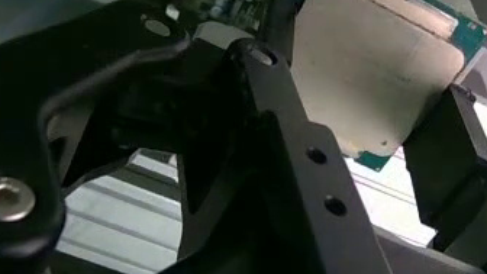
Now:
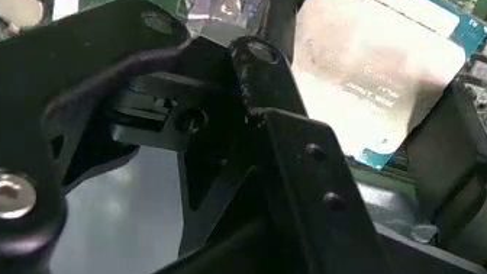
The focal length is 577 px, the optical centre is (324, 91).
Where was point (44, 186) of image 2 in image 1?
on the gripper
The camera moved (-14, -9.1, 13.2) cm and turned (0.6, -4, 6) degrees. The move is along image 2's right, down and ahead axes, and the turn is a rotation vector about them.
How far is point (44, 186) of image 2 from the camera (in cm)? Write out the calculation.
In image 1: it moves with the camera, so can't triangulate
Depth by eye ≈ 6.6 cm
